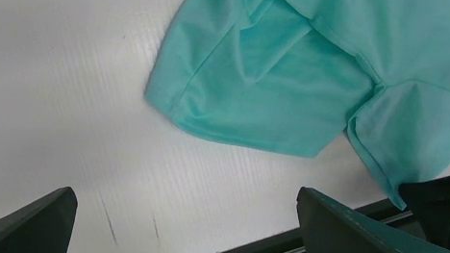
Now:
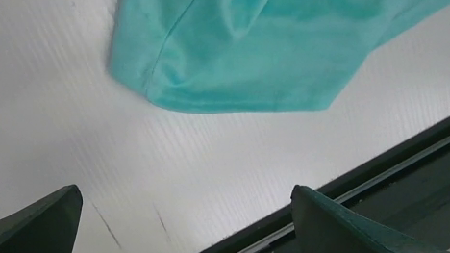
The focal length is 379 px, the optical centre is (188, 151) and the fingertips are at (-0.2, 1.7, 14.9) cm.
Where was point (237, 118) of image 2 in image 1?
[240, 152]
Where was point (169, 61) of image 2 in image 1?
[193, 94]
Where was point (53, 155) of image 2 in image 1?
[79, 150]
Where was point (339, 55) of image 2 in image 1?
[329, 115]
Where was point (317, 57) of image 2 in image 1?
[311, 114]
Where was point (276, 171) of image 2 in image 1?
[261, 207]
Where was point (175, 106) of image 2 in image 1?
[192, 131]
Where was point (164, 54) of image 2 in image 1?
[190, 88]
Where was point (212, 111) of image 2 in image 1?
[222, 141]
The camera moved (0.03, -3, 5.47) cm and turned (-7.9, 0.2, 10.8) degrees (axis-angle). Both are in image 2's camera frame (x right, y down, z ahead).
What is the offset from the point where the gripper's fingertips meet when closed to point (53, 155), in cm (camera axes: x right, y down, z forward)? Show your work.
Match in image 1: (79, 150)
Lens distortion: small
Corrected for the turn = (79, 150) rotated by (7.9, -0.2, -10.8) degrees = (74, 119)
Shift in y = 119 - 155 = -36 px
Pixels from centre = 119 - 151 = -32 px
Depth = (focal length * move down - pixels from centre * move ahead) / shift = (379 * (-3) - (-32) * 5.47) / (-36) = (-1137 - (-175.04)) / (-36) = -961.96 / (-36) = 26.7 cm
Right of the camera = (x - centre x) * depth / focal length = (53 - 188) * 26.7 / 379 = -9.5 cm
Down from the camera = (y - centre y) * depth / focal length = (155 - 151) * 26.7 / 379 = 0.3 cm
Offset = (right, down, depth) - fingertips = (-9.5, 0.3, 26.7) - (-0.2, 1.7, 14.9) = (-9.3, -1.4, 11.8) cm
Would the fingertips close on that exact spot? no
